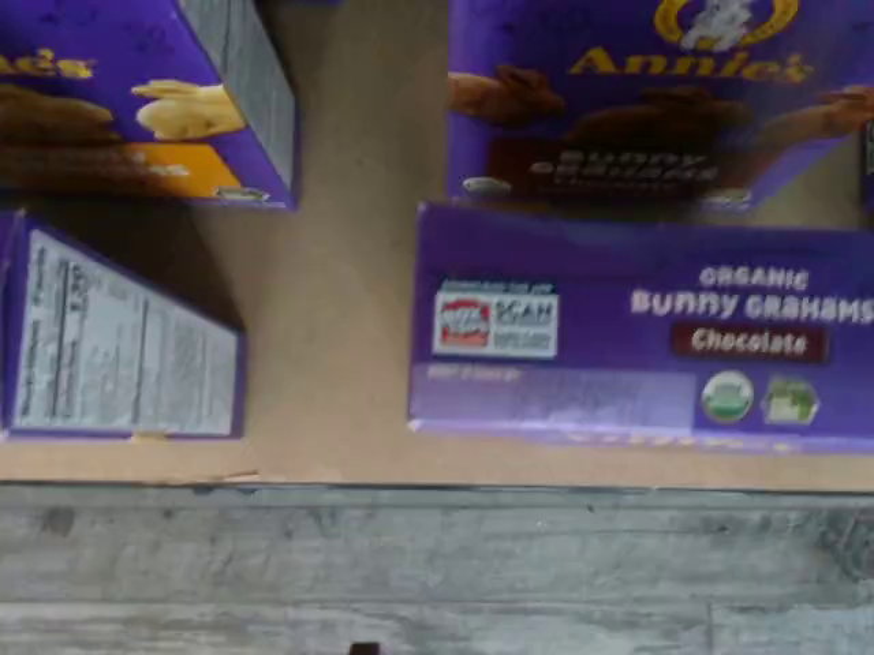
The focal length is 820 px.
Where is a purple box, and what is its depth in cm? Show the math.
Position in the image: (563, 333)
Opposite edges: (639, 443), (653, 224)
Size in the image = √((653 - 639)² + (443 - 224)²) = 219 px
Physical size ≈ 4.4 cm
Depth = focal length · physical size / size in the image = 820 · 4.4 / 219 = 16.5 cm
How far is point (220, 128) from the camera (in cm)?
28.0
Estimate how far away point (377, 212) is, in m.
0.374
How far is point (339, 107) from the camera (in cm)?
38.0
